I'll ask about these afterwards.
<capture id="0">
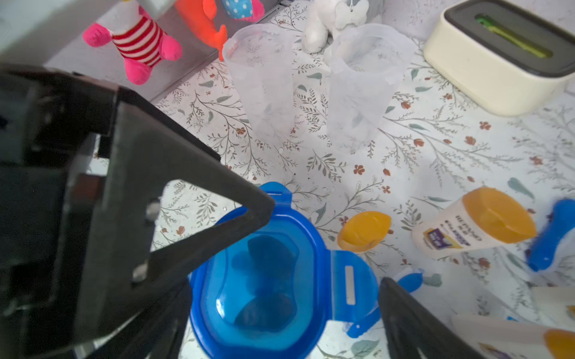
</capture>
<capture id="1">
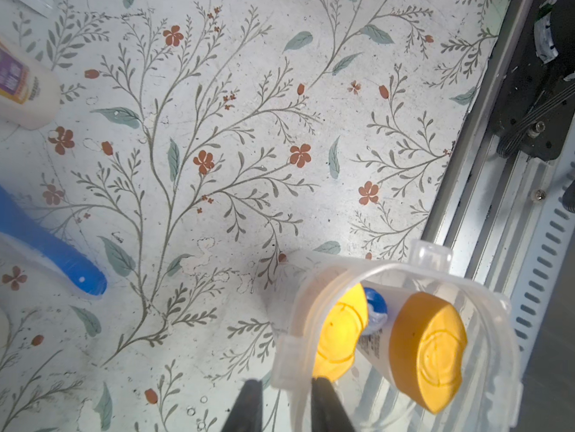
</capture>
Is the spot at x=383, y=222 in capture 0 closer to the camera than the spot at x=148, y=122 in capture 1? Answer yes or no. yes
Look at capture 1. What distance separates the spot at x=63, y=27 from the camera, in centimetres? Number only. 20.9
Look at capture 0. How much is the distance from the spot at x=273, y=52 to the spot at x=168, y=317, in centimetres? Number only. 24.2
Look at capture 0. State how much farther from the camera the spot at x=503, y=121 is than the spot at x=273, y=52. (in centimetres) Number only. 8.5
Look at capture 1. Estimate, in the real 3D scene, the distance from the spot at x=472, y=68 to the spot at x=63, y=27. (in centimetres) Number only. 32.0
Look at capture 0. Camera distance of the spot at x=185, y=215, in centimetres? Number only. 30.0
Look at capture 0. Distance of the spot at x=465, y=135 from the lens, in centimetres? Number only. 31.2
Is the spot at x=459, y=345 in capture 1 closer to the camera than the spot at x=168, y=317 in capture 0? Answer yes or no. no
